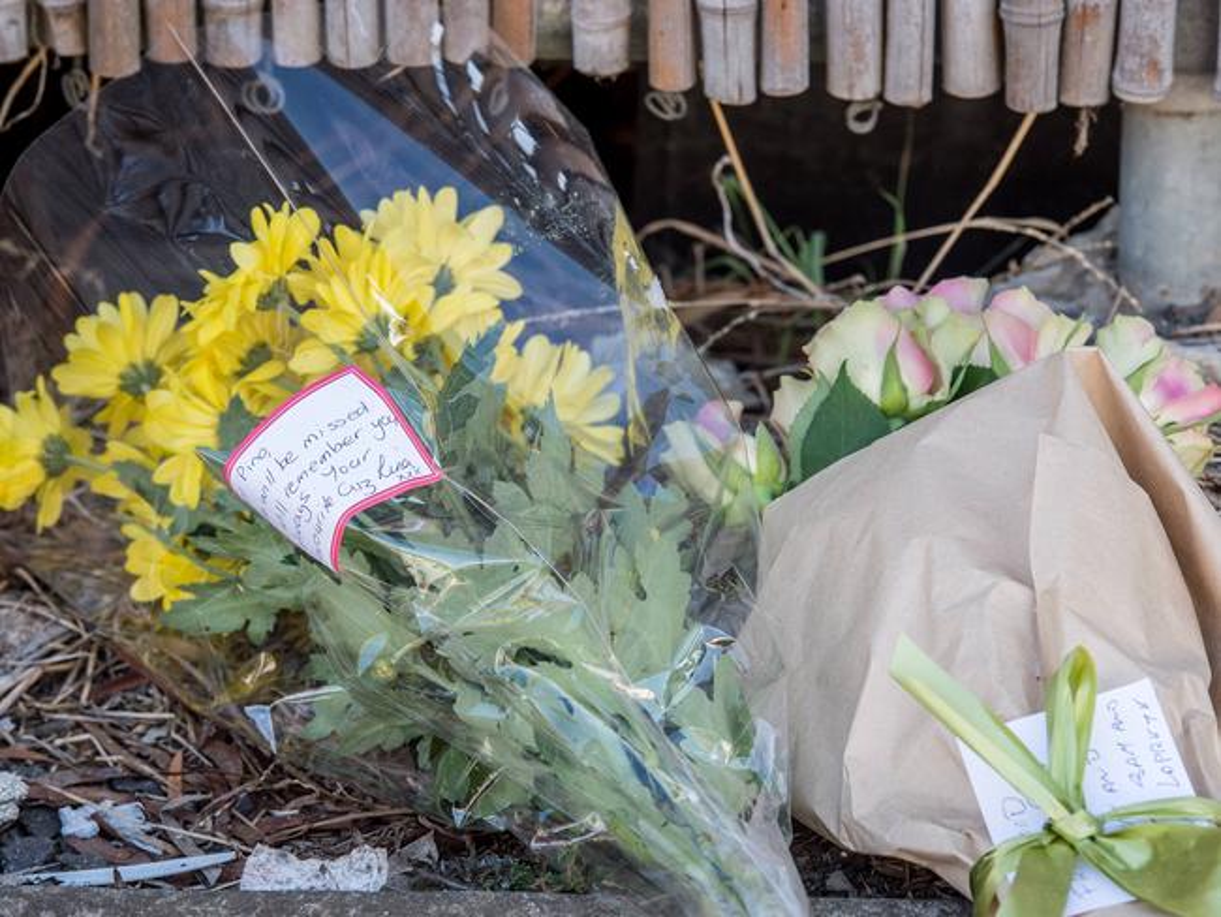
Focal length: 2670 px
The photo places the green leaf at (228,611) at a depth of 129 cm.
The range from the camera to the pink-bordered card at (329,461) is 113 cm.
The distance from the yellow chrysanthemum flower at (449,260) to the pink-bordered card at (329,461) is 15 cm.
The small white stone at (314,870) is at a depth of 126 cm.
